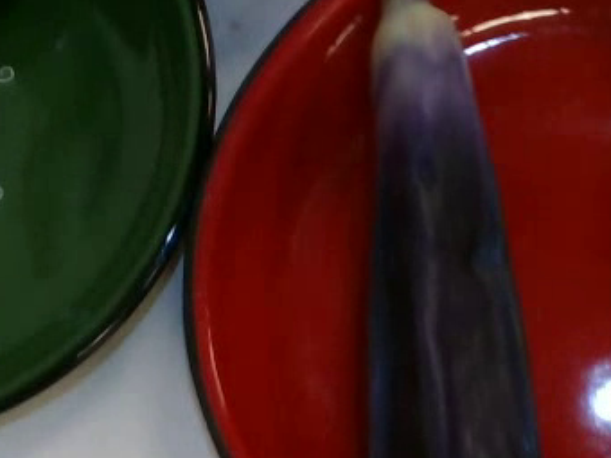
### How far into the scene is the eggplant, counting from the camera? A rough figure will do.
30 cm

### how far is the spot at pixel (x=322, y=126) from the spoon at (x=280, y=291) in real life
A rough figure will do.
I don't see any spoon in this image.

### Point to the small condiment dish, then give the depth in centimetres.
I can't find the small condiment dish in this picture.

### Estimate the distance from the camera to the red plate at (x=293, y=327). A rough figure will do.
36 cm

